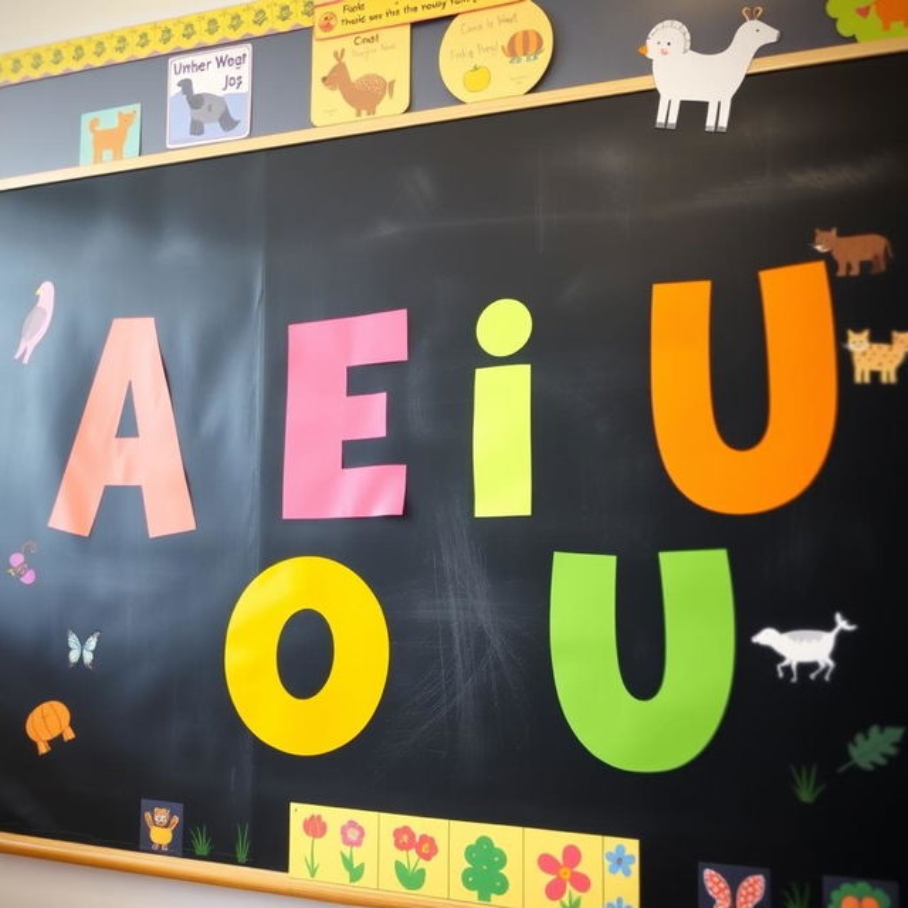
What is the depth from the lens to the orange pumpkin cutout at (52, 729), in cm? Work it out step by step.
Edges: (27, 736), (71, 713)
Actual span across the view ≈ 10.2 cm
Span in the image = sqrt((71 - 27)^2 + (736 - 713)^2) = 50 px
Focal length ≈ 950 px
Depth = focal length * actual span / span in the image = 950 * 10.2 / 50 = 193.8 cm
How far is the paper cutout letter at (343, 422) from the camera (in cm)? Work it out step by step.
Edges: (345, 316), (344, 518)
Actual span across the view ≈ 37.8 cm
Span in the image = sqrt((345 - 344)^2 + (518 - 316)^2) = 202 px
Depth = focal length * actual span / span in the image = 950 * 37.8 / 202 = 177.8 cm
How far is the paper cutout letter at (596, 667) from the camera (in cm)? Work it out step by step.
Edges: (660, 552), (660, 772)
Actual span across the view ≈ 35.5 cm
Span in the image = 772 - 552 = 220 px
Depth = focal length * actual span / span in the image = 950 * 35.5 / 220 = 153.3 cm
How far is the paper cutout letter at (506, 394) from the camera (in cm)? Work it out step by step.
Edges: (502, 299), (501, 517)
Actual span across the view ≈ 38.3 cm
Span in the image = sqrt((502 - 501)^2 + (517 - 299)^2) = 218 px
Depth = focal length * actual span / span in the image = 950 * 38.3 / 218 = 166.9 cm
